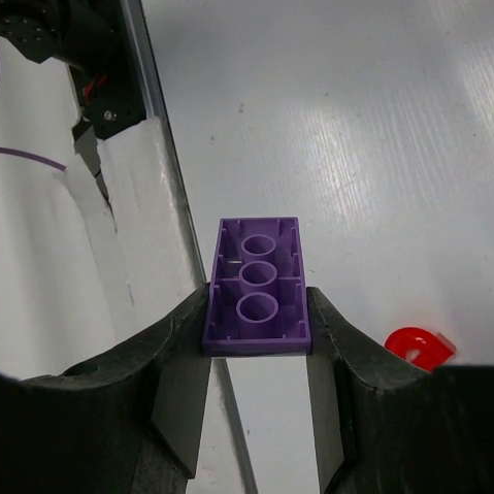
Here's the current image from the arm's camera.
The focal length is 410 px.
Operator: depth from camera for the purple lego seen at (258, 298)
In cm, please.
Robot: The purple lego seen at (258, 298) sits about 13 cm away.
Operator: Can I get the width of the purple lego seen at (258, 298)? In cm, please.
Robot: About 3 cm.
